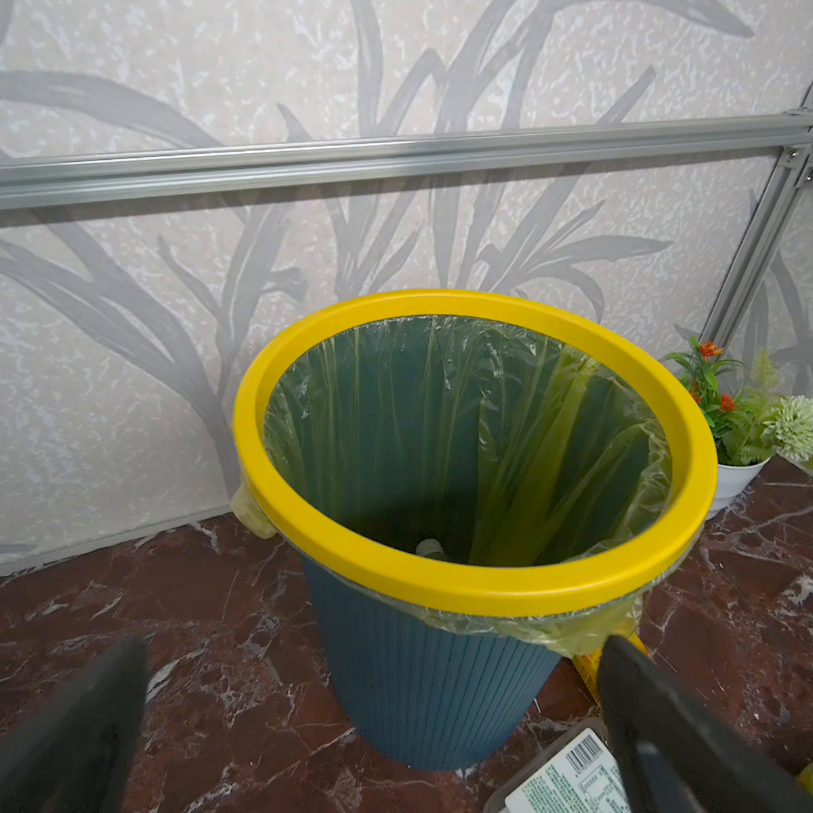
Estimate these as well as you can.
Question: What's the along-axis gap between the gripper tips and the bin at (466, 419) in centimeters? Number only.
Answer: 31.1

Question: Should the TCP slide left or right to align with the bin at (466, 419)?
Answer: right

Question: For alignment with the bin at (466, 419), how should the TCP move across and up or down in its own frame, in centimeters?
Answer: right by 9.3 and down by 11.3

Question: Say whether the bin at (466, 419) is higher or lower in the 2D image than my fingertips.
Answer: higher

